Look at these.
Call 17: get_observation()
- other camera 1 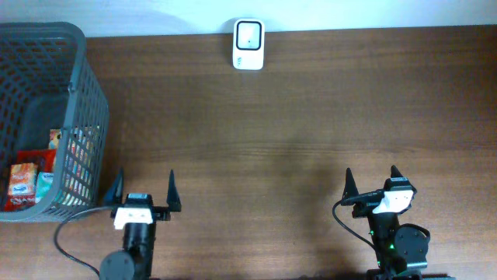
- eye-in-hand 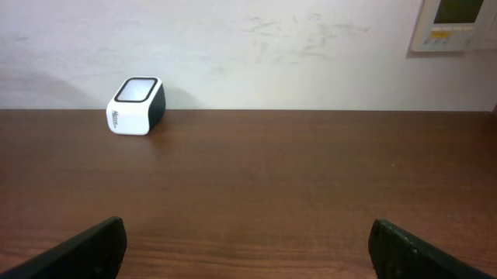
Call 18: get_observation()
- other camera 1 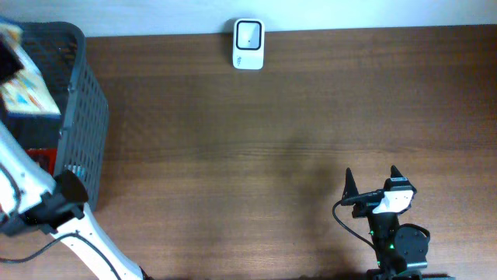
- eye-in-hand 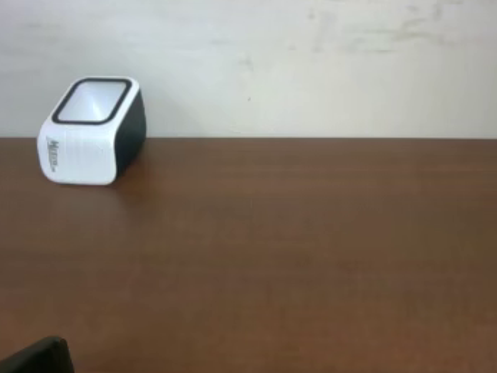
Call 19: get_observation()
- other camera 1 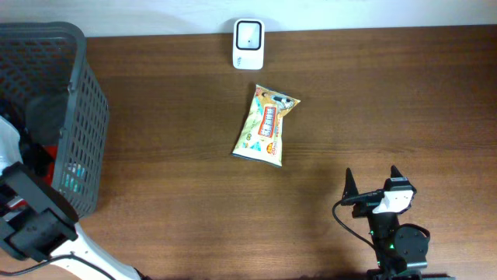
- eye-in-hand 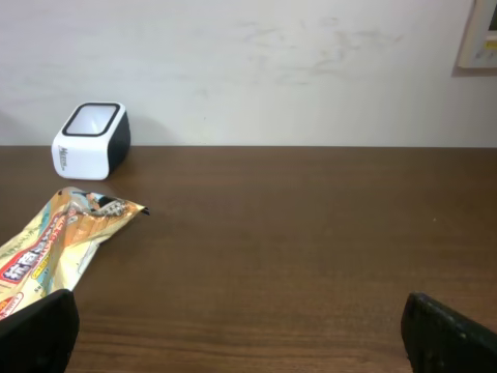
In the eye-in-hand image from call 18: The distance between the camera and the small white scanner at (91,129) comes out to 52 centimeters.
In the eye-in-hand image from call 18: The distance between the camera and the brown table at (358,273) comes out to 37 centimeters.
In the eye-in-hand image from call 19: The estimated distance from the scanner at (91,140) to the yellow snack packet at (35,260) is 23 centimeters.
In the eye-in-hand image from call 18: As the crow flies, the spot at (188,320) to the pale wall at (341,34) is 39 centimeters.
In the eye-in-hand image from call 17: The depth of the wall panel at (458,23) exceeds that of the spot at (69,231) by 21 centimeters.
